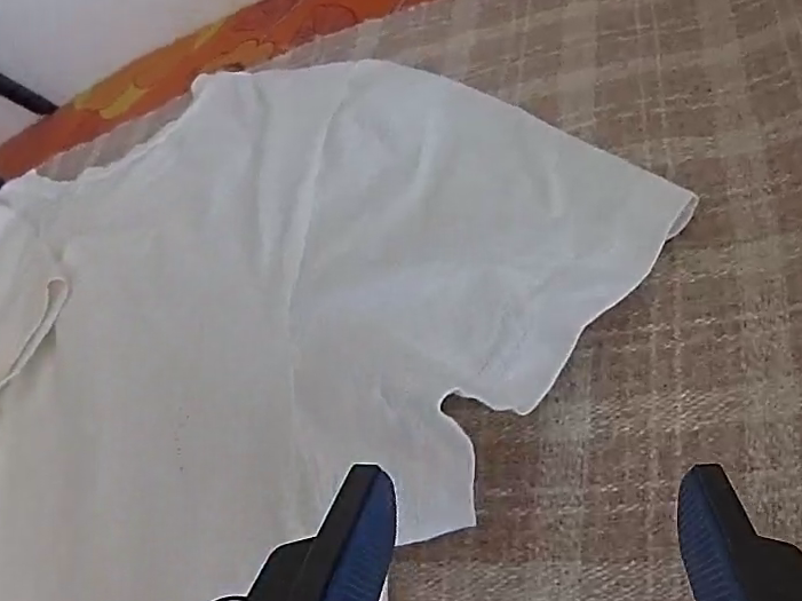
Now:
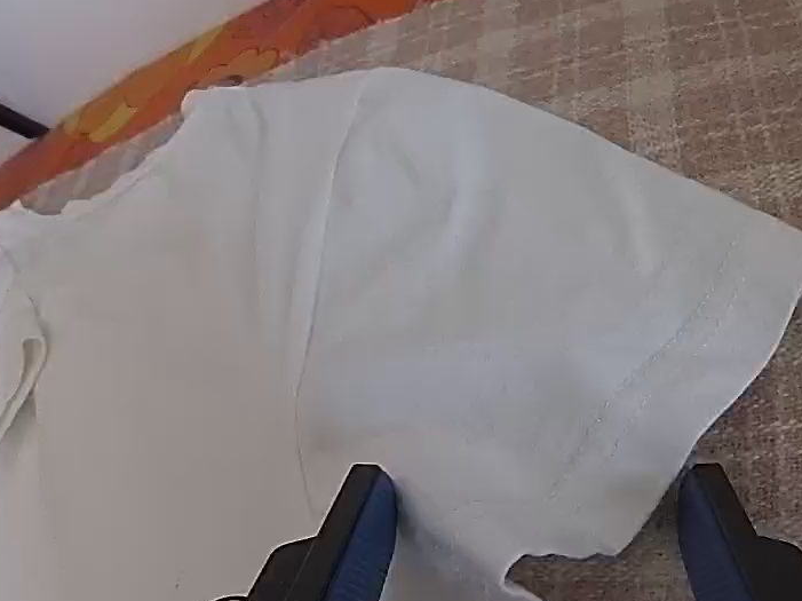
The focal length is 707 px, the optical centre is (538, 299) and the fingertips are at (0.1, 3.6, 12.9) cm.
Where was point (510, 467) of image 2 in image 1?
[448, 354]
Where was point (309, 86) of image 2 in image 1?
[304, 73]
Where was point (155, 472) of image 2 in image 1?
[164, 384]
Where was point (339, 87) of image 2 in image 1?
[330, 74]
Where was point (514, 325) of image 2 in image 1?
[458, 255]
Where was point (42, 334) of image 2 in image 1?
[65, 276]
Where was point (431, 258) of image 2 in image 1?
[398, 208]
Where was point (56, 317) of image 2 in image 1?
[76, 263]
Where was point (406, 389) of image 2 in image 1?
[374, 304]
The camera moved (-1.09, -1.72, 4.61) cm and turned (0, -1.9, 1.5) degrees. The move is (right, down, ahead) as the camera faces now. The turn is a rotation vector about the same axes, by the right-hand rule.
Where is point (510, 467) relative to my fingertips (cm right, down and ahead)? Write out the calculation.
Same point in image 1: (448, 354)
Lens distortion: small
Corrected for the turn = (448, 354) rotated by (0, 1.9, -1.5) degrees = (473, 356)
Parallax in y = 356 - 467 = -111 px
Pixels from centre = 356 - 299 = 57 px
Depth = (focal length · move down - pixels from centre · move ahead) / parallax = (707 · (-1.72) - 57 · 4.61) / (-111) = (-1216.04 - 262.77) / (-111) = -1478.81 / (-111) = 13.3 cm
Right of the camera = (x - centre x) · depth / focal length = (510 - 538) · 13.3 / 707 = -0.5 cm
Down from the camera = (y - centre y) · depth / focal length = (467 - 299) · 13.3 / 707 = 3.2 cm
From the fingertips = (right, down, depth) - fingertips = (-0.5, 3.2, 13.3) - (0.1, 3.6, 12.9) = (-0.6, -0.4, 0.4) cm
Between the fingers? yes
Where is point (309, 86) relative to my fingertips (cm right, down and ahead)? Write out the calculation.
Same point in image 1: (304, 73)
Lens distortion: too large to triangulate
Estimated depth ≈ 23.2 cm
Right of the camera ≈ -8.1 cm
Down from the camera ≈ -7.5 cm
From the fingertips = (right, down, depth) - fingertips = (-8.1, -7.5, 23.2) - (0.1, 3.6, 12.9) = (-8.2, -11.1, 10.3) cm
Between the fingers? no
